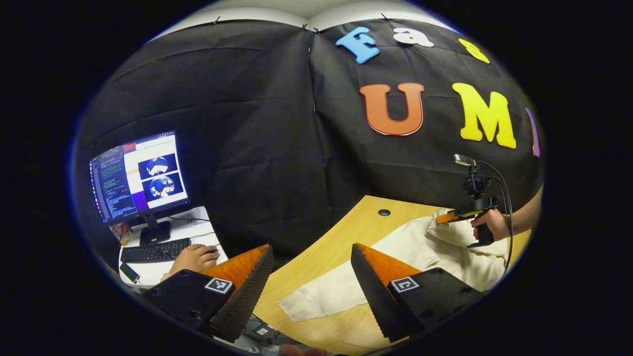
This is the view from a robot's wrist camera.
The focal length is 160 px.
<question>The spot at (x=330, y=123) vs the spot at (x=226, y=167): is the first one nearer the camera? Yes or no?</question>
<answer>No</answer>
<question>which one is more distant the spot at (x=310, y=125) or the spot at (x=442, y=163)</question>
<answer>The spot at (x=310, y=125)</answer>
<question>What's the distance to the spot at (x=348, y=78) from the camera position? Round it.</question>
<answer>67 cm</answer>
<question>For this image, determine the depth of the spot at (x=243, y=90). Round it.</question>
<answer>58 cm</answer>
<question>Check whether the distance from the camera to the spot at (x=204, y=162) exceeds 36 cm. Yes or no?</question>
<answer>Yes</answer>
<question>In the actual world, the spot at (x=243, y=90) is how far from the spot at (x=442, y=163)? Round it.</question>
<answer>99 cm</answer>
